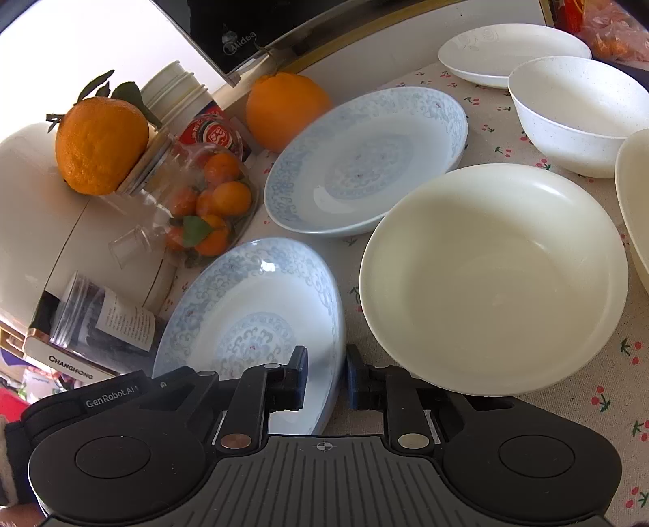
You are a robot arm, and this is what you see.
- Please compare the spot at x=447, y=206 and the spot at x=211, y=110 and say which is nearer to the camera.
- The spot at x=447, y=206.
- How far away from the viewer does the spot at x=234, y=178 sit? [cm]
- Approx. 28.7 centimeters.
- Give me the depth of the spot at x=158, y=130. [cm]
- Approx. 24.6 centimeters.
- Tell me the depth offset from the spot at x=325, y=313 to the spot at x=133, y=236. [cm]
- Approx. 8.7 centimeters.
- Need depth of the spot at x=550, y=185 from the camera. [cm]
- Approx. 10.8 centimeters.
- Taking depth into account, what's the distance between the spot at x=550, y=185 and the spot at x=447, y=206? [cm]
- Approx. 5.6 centimeters.
